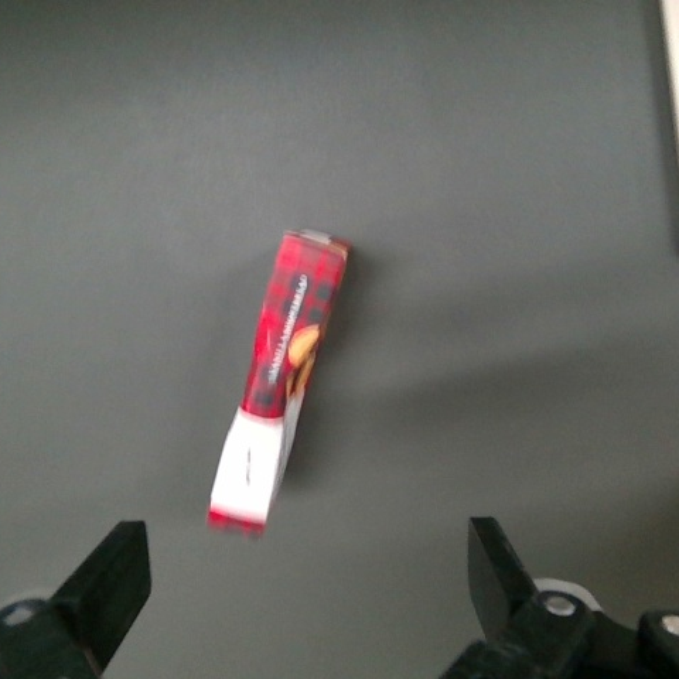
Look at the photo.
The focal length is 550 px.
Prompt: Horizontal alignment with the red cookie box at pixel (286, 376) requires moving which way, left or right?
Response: Left

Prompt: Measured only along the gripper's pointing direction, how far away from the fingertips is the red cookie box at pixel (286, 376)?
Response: Approximately 182mm

